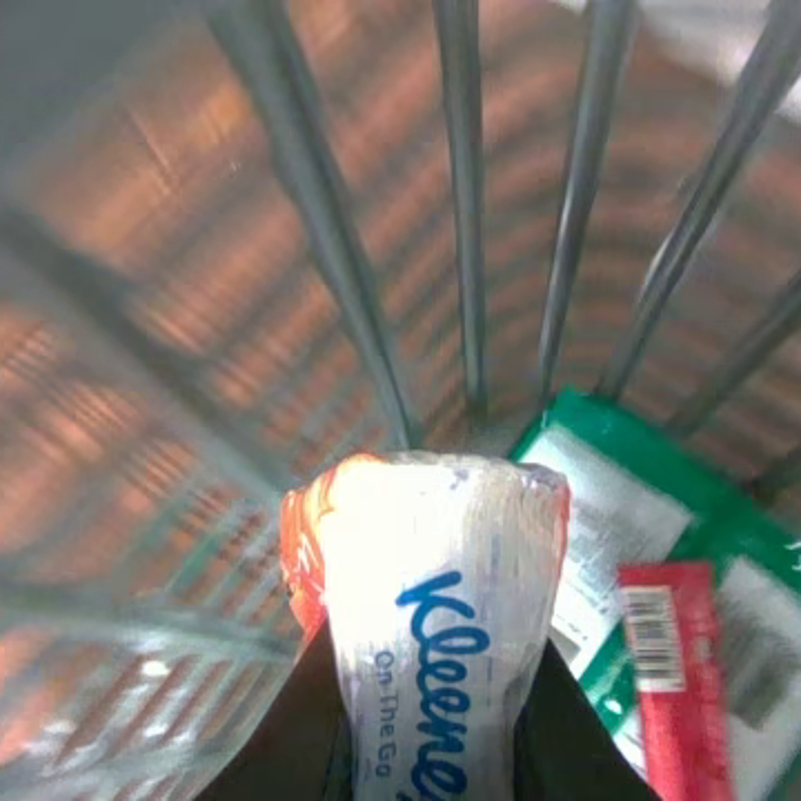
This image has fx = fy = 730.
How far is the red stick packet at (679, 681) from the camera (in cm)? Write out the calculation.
Actual size ~ 2.8 cm
Edge pixels: (637, 686), (719, 678)
Size in pixels = sqrt((719 - 637)**2 + (686 - 678)**2) = 82 px
Distance = focal length * actual size / size in pixels = 730 * 2.8 / 82 = 24.9 cm
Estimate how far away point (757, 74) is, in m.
0.141
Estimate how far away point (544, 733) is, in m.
0.064
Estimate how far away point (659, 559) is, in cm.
25.0
